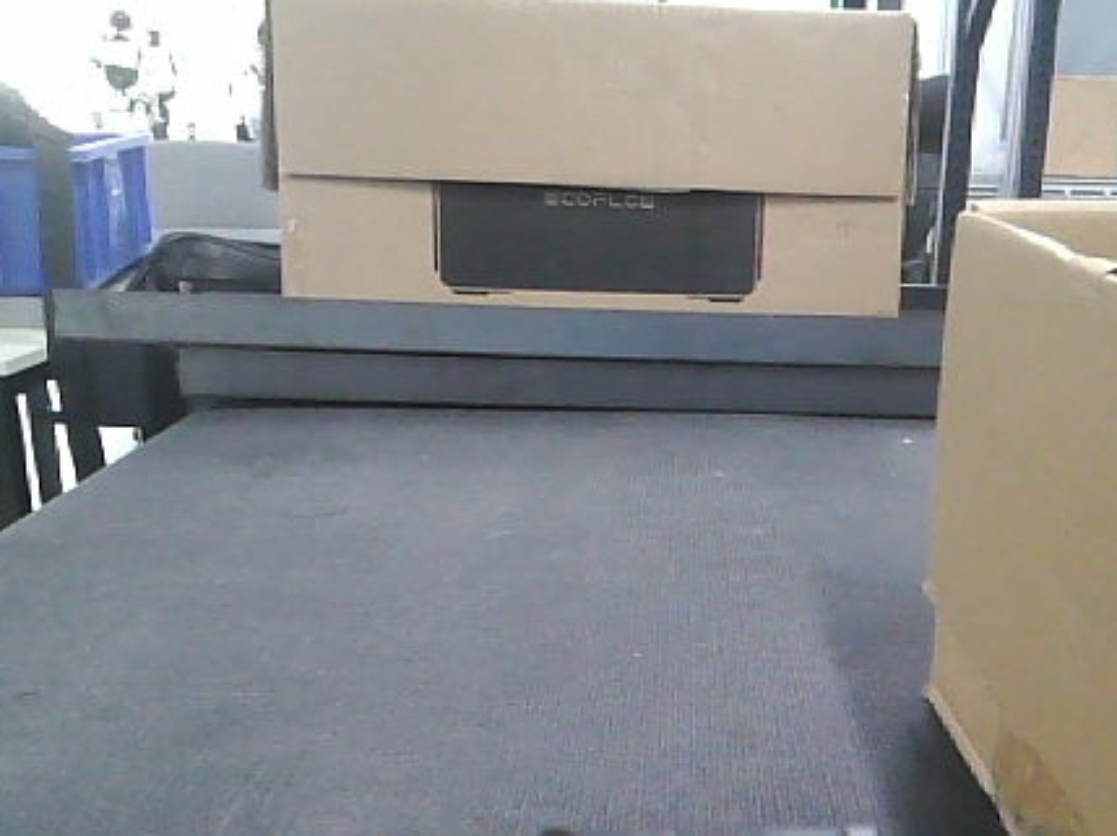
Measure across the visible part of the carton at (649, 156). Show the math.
Physical size ≈ 44.6 cm
Edge pixels: (279, 142), (906, 166)
Size in pixels = √((906 - 279)² + (166 - 142)²) = 627 px
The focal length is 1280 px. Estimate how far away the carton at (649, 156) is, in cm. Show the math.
Depth = focal length · physical size / size in pixels = 1280 · 44.6 / 627 = 91.0 cm
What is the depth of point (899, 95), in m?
0.927
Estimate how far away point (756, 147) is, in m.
0.925
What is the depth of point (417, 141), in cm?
90.4
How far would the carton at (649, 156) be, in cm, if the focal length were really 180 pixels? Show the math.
Depth = focal length · physical size / size in pixels = 180 · 44.6 / 627 = 12.8 cm
